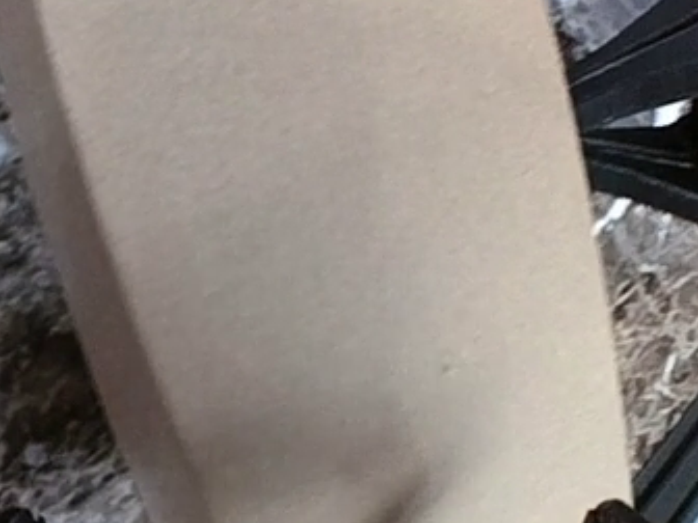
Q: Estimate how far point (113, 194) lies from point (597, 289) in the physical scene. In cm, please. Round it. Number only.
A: 9
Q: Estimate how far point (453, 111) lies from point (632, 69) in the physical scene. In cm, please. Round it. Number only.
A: 7
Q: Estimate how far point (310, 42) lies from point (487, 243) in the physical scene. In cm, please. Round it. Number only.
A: 4
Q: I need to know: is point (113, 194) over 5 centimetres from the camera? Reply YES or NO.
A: YES
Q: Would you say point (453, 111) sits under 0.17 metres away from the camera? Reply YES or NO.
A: YES
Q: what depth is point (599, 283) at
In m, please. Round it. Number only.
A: 0.14
